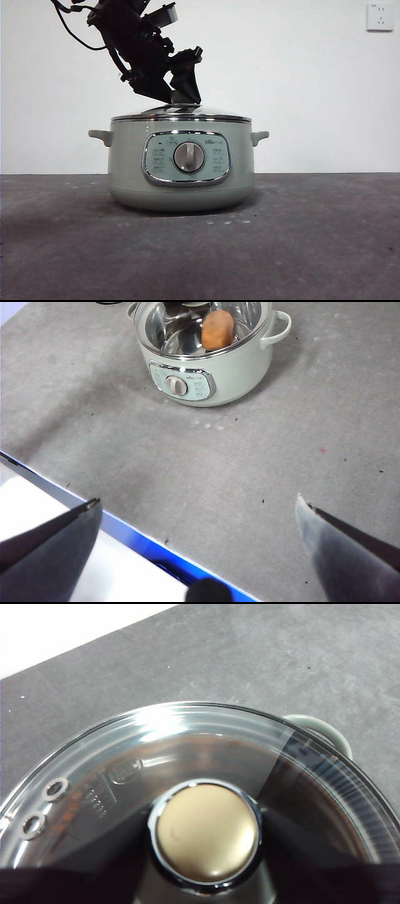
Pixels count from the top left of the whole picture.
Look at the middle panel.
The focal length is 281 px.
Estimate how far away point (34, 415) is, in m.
0.609
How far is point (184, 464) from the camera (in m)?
0.494
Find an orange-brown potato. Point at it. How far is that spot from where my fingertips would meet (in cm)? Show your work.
Where the fingertips would meet: pixel (204, 505), depth ≈ 13.4 cm
Orange-brown potato: pixel (218, 330), depth ≈ 50.8 cm
Ahead = object depth - fingertip depth = 50.8 - 13.4 = 37.4 cm
Right of the fingertips ≈ 2.4 cm
Down from the fingertips ≈ -24.3 cm
Distance = √(ahead² + right² + down²) = √(37.4² + 2.4² + (-24.3)²) = 44.7 cm
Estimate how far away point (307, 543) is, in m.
0.123
